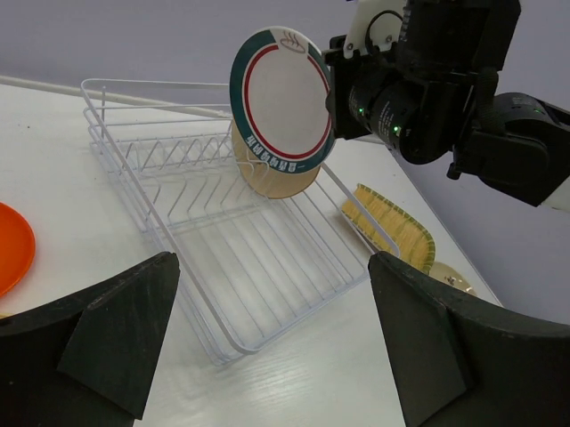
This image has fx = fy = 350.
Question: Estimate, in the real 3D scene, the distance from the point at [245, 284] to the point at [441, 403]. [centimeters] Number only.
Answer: 42.0

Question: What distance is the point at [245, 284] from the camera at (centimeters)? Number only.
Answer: 49.1

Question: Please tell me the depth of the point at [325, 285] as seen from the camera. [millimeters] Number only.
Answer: 558

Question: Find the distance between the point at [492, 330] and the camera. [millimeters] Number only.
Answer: 65

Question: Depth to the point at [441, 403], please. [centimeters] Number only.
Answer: 8.5

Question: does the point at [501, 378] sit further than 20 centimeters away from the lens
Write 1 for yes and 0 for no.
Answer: 0

